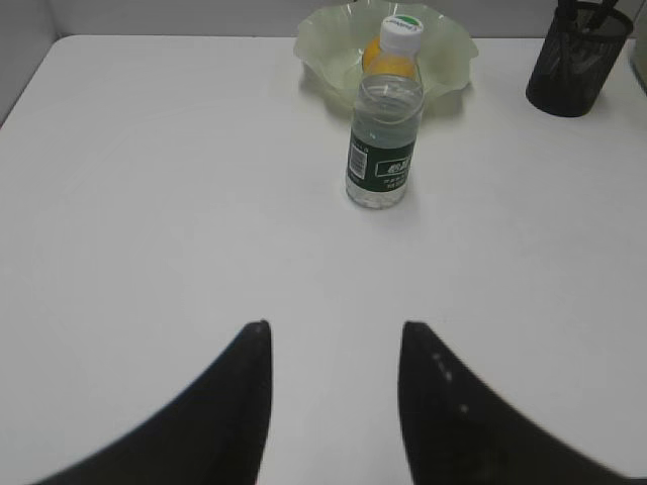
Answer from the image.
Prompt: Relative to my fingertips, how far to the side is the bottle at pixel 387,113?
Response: 1.8 in to the right

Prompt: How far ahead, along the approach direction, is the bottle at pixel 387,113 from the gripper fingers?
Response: 11.9 in

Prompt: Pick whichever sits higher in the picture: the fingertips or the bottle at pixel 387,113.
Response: the bottle at pixel 387,113

